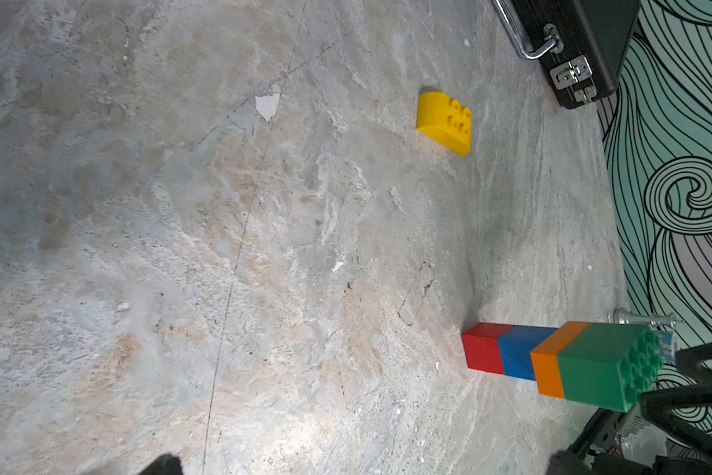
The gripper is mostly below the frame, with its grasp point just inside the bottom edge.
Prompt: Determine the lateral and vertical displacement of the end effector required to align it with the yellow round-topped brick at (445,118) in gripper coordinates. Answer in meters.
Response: right 0.072 m; up 0.043 m

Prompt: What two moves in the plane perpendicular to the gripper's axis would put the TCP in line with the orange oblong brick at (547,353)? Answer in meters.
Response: right 0.133 m; down 0.091 m

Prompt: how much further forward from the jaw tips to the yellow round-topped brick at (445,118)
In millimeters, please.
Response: 279 mm

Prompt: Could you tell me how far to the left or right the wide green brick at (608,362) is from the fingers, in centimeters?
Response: right 15.9 cm

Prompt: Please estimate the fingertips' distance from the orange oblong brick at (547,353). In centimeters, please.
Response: 21.8 cm

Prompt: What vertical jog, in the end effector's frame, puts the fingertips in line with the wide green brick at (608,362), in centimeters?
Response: down 7.6 cm

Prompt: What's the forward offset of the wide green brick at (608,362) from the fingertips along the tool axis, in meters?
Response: 0.121 m

